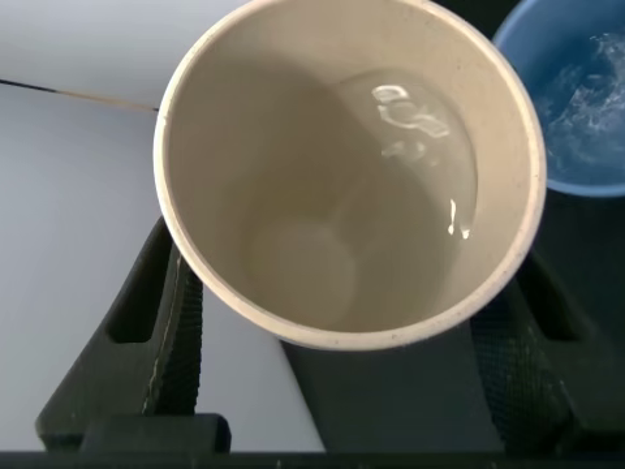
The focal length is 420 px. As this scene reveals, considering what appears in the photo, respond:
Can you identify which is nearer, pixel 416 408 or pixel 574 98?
pixel 574 98

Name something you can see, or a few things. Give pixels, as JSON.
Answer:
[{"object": "cream cup", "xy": [345, 170]}]

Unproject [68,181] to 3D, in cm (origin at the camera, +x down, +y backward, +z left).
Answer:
(-4.6, -35.4, 21.3)

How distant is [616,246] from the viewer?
0.23 meters

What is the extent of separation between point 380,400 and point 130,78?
1.246ft

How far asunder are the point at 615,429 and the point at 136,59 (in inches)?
17.41

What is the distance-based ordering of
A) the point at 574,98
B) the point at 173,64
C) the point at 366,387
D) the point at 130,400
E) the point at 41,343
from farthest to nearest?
1. the point at 173,64
2. the point at 366,387
3. the point at 41,343
4. the point at 574,98
5. the point at 130,400

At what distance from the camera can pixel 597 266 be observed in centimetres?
23.2

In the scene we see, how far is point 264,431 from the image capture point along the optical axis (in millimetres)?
346

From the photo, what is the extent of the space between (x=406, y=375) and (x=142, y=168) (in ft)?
1.01

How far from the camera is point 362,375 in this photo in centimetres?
32.5

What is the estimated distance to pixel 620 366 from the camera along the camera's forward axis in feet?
0.24

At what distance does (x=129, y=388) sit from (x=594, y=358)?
3.13 inches

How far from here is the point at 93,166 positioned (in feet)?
1.23

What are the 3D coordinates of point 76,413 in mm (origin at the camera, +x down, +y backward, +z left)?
(29, -65, 38)

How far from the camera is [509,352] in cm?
8.5

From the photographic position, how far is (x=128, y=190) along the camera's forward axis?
1.262 ft
